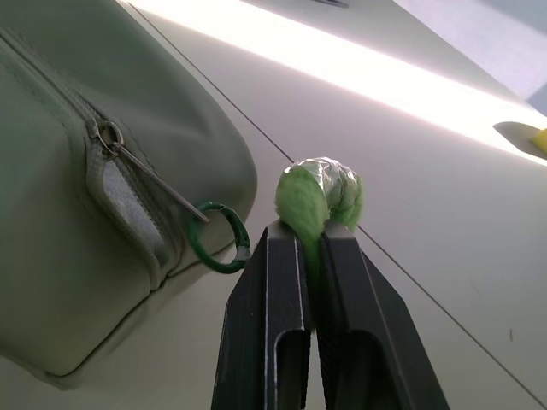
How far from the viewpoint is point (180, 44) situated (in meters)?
0.332

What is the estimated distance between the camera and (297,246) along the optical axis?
75mm

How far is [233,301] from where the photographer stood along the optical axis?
0.064 meters

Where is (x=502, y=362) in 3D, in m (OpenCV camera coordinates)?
(0.166, 0.113, 0.237)

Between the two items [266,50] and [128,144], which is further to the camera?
[266,50]

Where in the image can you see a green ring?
(224,238)

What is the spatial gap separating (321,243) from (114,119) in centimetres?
7.5

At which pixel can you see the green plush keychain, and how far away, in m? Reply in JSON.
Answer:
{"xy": [319, 195], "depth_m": 0.086}

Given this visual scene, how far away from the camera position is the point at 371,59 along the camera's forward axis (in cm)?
42.3

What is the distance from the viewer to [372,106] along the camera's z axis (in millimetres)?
368

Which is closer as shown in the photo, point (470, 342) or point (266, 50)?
point (470, 342)

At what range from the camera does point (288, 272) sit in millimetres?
67

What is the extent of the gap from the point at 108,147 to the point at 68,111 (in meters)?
0.014

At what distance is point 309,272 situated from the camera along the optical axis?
7.6cm

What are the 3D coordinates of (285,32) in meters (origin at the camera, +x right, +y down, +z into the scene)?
(0.020, -0.202, 0.397)

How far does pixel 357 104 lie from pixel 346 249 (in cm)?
32.1

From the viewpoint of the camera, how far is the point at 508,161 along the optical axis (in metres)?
0.390

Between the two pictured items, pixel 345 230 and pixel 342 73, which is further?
pixel 342 73

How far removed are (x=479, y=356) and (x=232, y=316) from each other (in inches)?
9.73
